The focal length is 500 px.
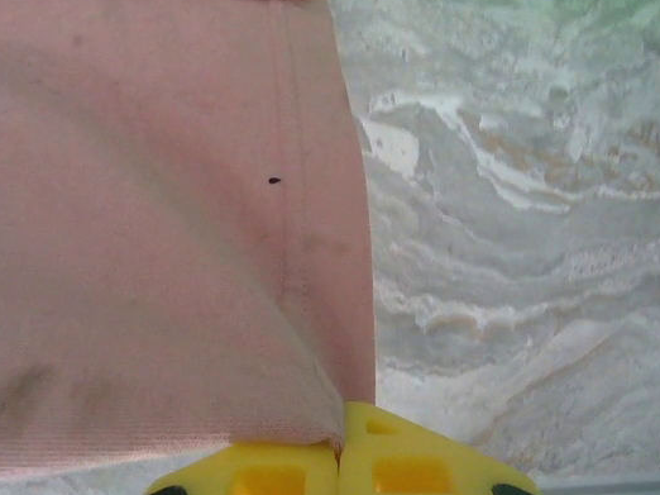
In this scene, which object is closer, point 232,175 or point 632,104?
point 232,175

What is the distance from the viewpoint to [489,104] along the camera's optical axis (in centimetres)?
24.1

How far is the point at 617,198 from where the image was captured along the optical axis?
0.262 meters

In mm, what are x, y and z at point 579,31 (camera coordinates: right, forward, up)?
(122, 237, 105)

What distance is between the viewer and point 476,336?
273 millimetres

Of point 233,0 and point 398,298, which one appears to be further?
point 398,298

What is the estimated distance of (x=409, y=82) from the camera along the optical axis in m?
0.234

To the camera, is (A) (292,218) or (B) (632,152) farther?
(B) (632,152)

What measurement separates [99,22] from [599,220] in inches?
10.28

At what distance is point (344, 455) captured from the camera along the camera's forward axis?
0.237 ft

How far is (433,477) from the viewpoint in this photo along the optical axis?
72 millimetres

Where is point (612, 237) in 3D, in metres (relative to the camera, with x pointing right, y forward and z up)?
(0.155, 0.268, 0.006)

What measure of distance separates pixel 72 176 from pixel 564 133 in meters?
0.226

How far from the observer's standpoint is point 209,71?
0.203m

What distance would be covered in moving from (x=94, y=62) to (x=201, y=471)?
18.4 cm

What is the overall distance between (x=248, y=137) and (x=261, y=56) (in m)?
0.037

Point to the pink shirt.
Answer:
[116, 232]

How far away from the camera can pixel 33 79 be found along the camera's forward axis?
0.629 ft
